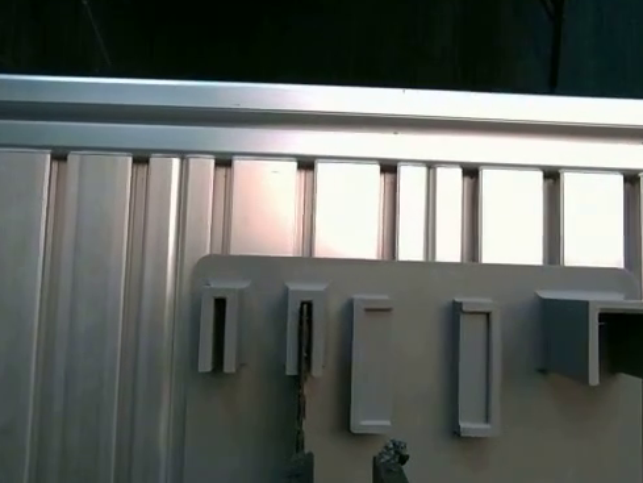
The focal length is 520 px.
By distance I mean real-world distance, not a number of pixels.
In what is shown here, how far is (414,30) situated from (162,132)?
947 millimetres

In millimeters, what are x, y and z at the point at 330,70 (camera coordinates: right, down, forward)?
(18, -345, 1053)

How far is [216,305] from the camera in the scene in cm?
22.1

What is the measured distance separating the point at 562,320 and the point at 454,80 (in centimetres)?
93.0

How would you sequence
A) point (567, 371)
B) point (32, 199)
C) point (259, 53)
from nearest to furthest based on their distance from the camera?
point (567, 371) → point (32, 199) → point (259, 53)

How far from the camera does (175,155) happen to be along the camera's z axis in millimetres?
246

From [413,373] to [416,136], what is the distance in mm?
111

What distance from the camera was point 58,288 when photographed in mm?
237

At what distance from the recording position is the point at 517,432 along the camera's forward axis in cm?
23.9

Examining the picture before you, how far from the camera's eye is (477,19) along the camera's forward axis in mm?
1083

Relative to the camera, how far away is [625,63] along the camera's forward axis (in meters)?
1.099

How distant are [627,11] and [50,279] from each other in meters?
1.270

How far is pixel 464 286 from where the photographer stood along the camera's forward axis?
0.794 ft

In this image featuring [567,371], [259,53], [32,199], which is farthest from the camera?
[259,53]

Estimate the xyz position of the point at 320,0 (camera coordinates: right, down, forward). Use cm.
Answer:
(-0.3, -49.3, 106.5)

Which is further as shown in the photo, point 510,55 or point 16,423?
point 510,55

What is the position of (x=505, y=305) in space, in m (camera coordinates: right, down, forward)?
(0.084, 0.030, 0.243)

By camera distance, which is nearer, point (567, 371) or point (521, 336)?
point (567, 371)

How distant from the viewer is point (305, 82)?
1051 mm

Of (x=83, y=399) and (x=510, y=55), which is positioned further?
(x=510, y=55)

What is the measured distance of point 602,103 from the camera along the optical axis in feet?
0.848

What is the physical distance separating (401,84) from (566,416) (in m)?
0.912

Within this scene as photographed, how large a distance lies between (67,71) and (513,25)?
916 millimetres
